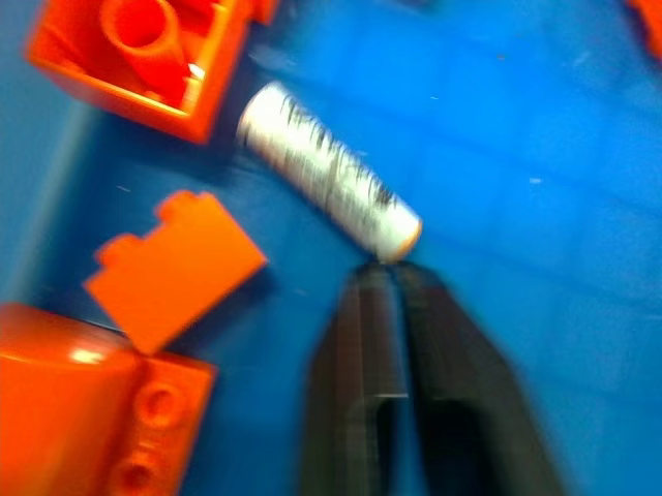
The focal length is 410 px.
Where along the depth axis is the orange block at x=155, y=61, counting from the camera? The orange block at x=155, y=61 sits about 81 mm away.
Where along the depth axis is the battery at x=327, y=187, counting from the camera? The battery at x=327, y=187 sits about 95 mm away.
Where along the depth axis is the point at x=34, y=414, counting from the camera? The point at x=34, y=414 sits about 65 mm away.
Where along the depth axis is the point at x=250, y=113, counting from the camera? The point at x=250, y=113 sits about 94 mm away.
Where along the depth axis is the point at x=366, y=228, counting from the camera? The point at x=366, y=228 sits about 97 mm away.
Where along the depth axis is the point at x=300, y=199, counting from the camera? The point at x=300, y=199 sits about 101 mm away.
